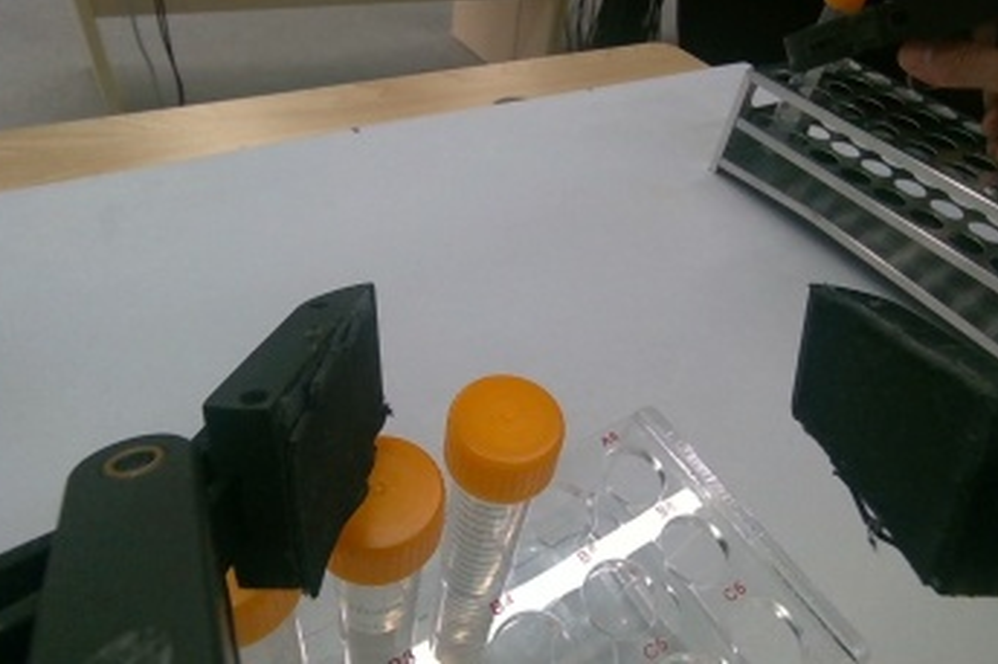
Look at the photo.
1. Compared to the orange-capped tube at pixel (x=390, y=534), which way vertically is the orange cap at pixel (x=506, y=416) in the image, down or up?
Up
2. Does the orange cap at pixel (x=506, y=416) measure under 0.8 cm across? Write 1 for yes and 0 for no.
0
